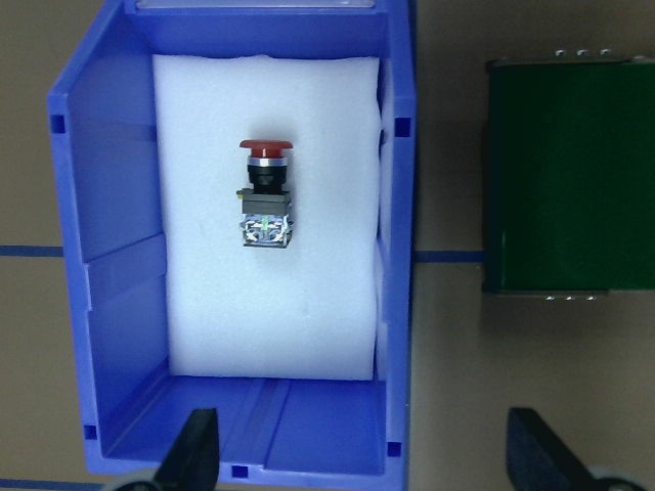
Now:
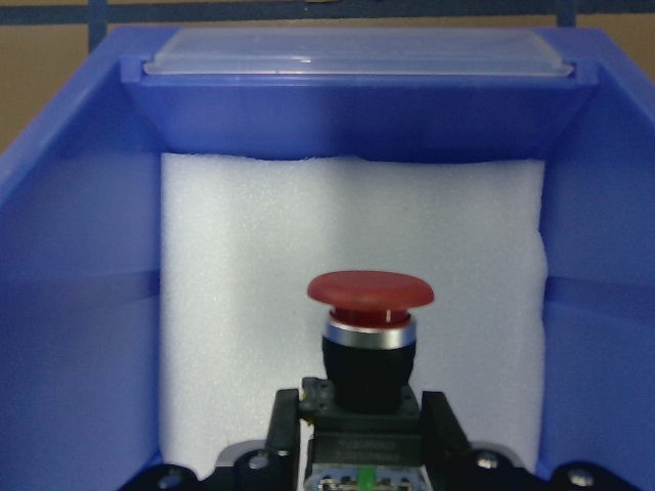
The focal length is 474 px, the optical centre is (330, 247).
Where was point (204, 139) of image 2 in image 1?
[176, 45]
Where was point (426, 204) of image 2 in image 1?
[309, 85]
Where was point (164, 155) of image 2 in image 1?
[153, 56]
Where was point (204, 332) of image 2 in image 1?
[183, 163]
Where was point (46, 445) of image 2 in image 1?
[106, 196]
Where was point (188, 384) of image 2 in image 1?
[177, 192]
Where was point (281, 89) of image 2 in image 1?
[214, 16]
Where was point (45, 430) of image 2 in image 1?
[105, 189]
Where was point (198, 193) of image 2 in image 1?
[175, 79]
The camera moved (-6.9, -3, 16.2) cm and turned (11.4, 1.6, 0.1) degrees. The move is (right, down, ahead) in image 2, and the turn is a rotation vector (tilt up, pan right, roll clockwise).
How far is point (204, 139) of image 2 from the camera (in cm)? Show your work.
Match in image 1: (176, 45)
Lens distortion: small
Corrected for the turn = (176, 45) rotated by (-11.4, -1.6, -0.1) degrees = (171, 148)
Shift in x = 171 - 204 = -33 px
Pixels from centre = 171 - 330 = -159 px
Depth = (focal length * move right - pixels from centre * move ahead) / shift = (474 * (-6.9) - (-159) * 16.2) / (-33) = (-3270.6 - (-2575.8)) / (-33) = -694.8 / (-33) = 21.1 cm
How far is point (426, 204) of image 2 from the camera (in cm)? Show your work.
Match in image 1: (309, 85)
Lens distortion: small
Corrected for the turn = (309, 85) rotated by (-11.4, -1.6, -0.1) degrees = (297, 185)
Shift in x = 297 - 426 = -129 px
Pixels from centre = 297 - 330 = -33 px
Depth = (focal length * move right - pixels from centre * move ahead) / shift = (474 * (-6.9) - (-33) * 16.2) / (-129) = (-3270.6 - (-534.6)) / (-129) = -2736 / (-129) = 21.2 cm
